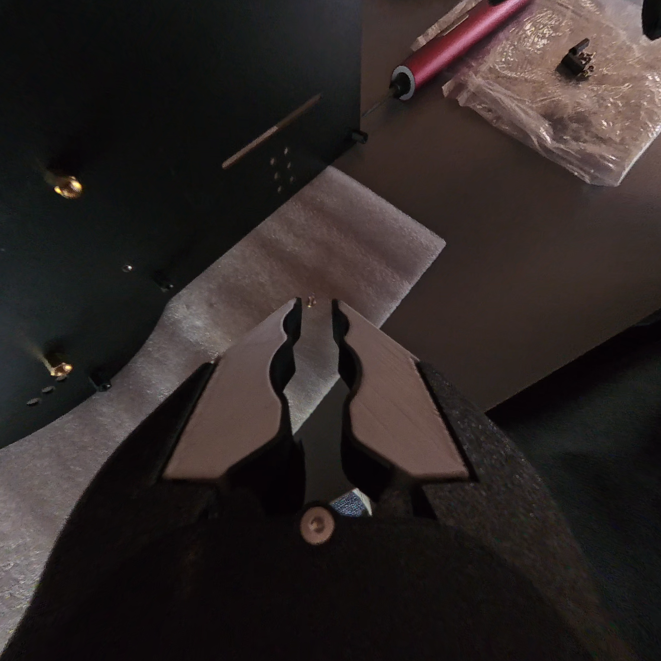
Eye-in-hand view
greater camera distance (point (538,515), the white foam sheet located at (335,244)):
white foam sheet located at (335,244)
greater camera distance (point (79,280), point (205,199)):
point (205,199)
greater camera distance (point (409,90), point (128,603)):
point (409,90)
camera-to-point (3,643) distance (cm):
11.2
distance point (538,515) to the white foam sheet located at (335,244) (cm):
14.3
camera-to-point (576,497) distance (cm):
14.5
